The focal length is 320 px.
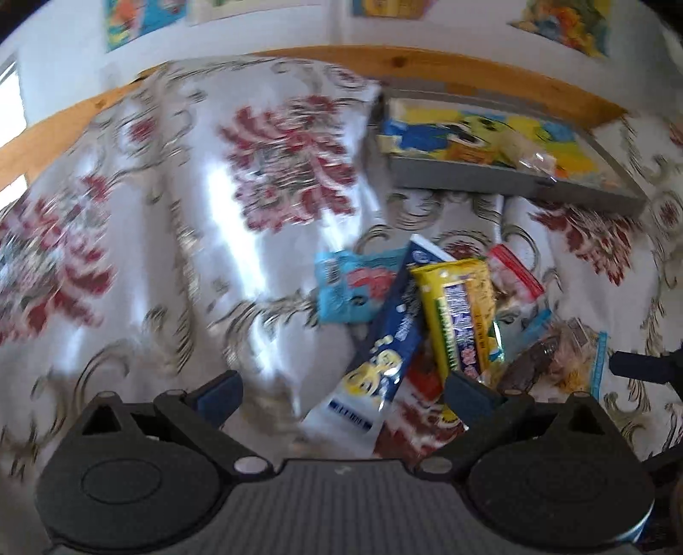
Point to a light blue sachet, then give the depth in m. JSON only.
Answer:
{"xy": [354, 290], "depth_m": 0.241}

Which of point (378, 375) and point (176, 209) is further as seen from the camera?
point (176, 209)

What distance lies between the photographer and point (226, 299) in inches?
7.40

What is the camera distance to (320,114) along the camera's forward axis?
12.34 inches

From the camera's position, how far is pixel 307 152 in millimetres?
295

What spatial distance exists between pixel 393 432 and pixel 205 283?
0.152 meters

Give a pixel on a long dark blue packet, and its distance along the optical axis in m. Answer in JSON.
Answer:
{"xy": [386, 346], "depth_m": 0.199}

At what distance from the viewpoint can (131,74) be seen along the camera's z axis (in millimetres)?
456

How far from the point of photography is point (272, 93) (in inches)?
11.99

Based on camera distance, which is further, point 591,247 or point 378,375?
point 591,247

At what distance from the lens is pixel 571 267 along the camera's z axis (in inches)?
10.06

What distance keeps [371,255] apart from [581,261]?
0.717 ft

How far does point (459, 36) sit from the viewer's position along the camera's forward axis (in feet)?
1.298

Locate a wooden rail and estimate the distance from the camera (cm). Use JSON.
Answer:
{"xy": [427, 71], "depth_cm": 40.7}

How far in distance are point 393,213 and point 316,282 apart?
0.124 meters

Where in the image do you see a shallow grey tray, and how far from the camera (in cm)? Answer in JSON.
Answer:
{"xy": [470, 177], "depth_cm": 29.0}

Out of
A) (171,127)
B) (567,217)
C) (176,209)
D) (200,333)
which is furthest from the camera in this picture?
(567,217)

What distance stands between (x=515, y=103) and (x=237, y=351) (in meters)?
0.568

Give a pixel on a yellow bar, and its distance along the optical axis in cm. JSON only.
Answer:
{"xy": [461, 316], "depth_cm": 20.6}

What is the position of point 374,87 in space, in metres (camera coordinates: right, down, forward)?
(0.044, -0.304, 0.387)

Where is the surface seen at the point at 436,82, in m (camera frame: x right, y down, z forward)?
(0.151, -0.352, 0.418)

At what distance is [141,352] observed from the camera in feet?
0.605

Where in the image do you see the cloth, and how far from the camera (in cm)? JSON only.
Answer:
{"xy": [171, 239], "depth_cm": 21.7}
